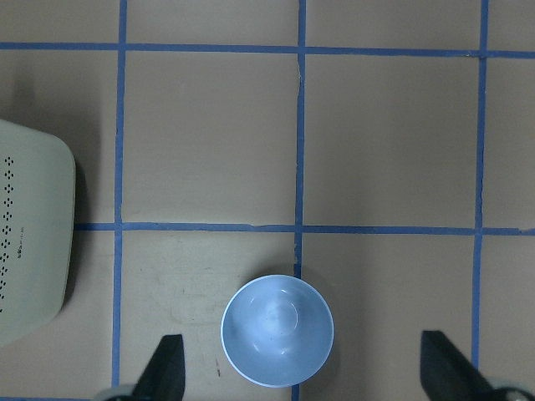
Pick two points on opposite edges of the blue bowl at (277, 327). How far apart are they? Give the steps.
True size ≈ 13.7 cm
Opposite edges: (221, 331), (333, 331)
Apparent size = 333 - 221 = 112 px
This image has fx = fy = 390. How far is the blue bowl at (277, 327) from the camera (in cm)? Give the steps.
Distance = focal length · true size / apparent size = 390 · 13.7 / 112 = 47.7 cm
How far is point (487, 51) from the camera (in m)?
0.521
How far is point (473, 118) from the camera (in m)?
0.520
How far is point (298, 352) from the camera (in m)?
0.504
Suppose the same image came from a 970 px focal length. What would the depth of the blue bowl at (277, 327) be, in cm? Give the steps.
Distance = focal length · true size / apparent size = 970 · 13.7 / 112 = 118.7 cm
